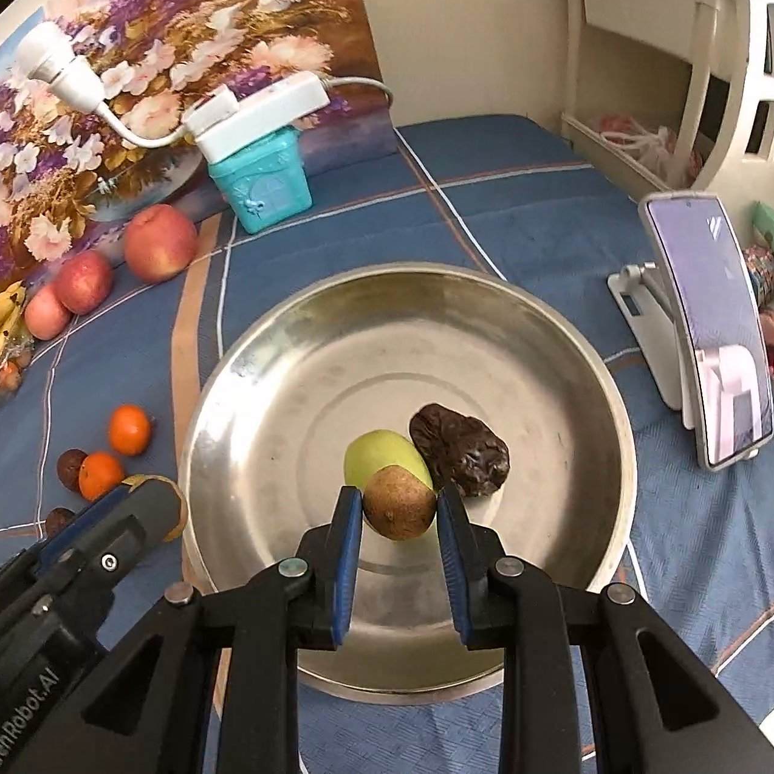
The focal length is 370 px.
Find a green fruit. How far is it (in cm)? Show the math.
Location: (381, 449)
Edges: (344, 460), (423, 460)
Size in the image = 423 - 344 = 79 px
Real size ≈ 3.6 cm
Depth = focal length × real size / size in the image = 370 × 3.6 / 79 = 16.9 cm
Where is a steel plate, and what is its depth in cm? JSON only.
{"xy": [371, 344], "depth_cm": 22.6}
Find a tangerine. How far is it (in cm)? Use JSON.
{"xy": [131, 426], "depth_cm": 20.2}
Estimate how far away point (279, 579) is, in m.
0.073
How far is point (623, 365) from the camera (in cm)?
19.8
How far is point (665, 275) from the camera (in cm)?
15.2
